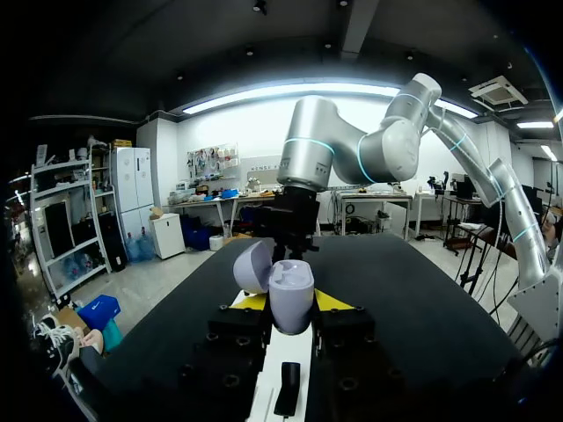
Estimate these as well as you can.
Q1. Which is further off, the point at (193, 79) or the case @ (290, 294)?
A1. The point at (193, 79), by depth.

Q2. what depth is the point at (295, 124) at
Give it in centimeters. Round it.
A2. That's 31 cm.

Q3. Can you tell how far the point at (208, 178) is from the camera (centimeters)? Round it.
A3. Close to 323 cm.

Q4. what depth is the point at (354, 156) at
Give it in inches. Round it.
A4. 13 in from the camera.

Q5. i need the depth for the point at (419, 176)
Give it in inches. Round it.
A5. Roughly 105 in from the viewpoint.

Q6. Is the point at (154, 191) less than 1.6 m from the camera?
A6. No.

